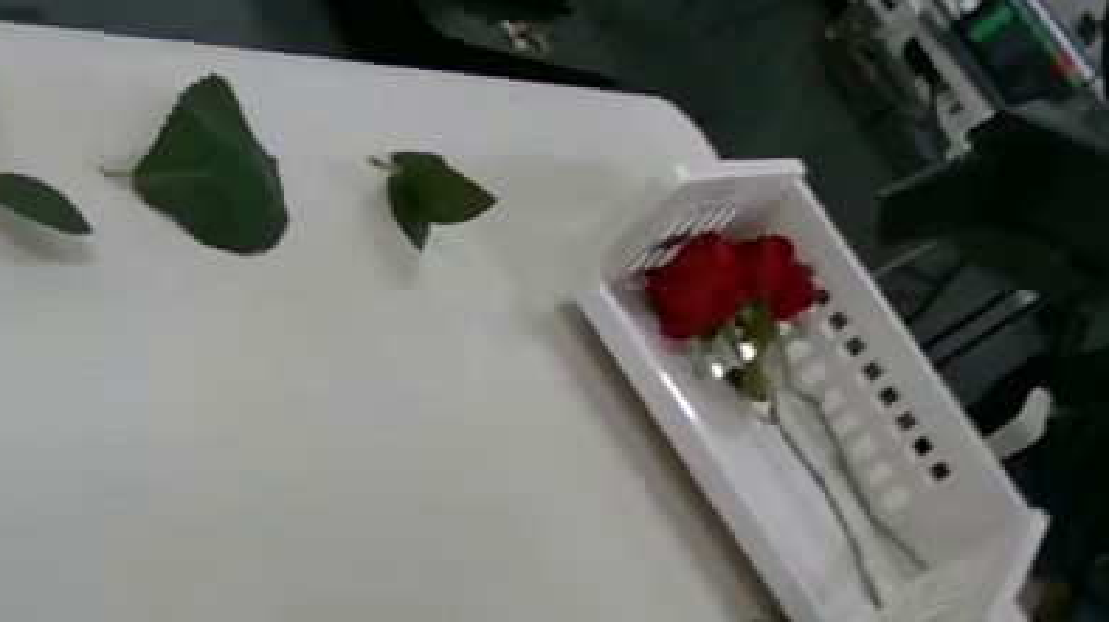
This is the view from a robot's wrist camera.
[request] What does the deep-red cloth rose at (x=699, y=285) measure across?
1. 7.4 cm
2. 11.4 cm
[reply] 1. 7.4 cm
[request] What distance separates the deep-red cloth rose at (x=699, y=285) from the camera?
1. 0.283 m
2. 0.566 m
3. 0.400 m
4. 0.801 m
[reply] 4. 0.801 m
